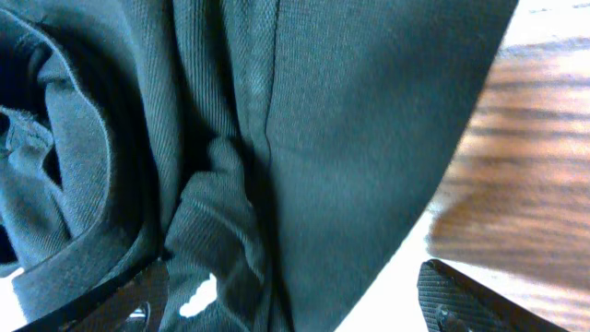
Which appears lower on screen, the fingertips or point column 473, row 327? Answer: point column 473, row 327
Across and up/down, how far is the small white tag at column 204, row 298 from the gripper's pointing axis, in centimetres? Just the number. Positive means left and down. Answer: [3.6, 2.9]
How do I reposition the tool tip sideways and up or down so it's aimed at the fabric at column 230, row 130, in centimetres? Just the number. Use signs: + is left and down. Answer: [2.0, -4.0]
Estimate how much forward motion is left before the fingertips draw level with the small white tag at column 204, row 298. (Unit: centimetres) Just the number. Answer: 1.6
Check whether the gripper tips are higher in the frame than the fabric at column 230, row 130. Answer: no
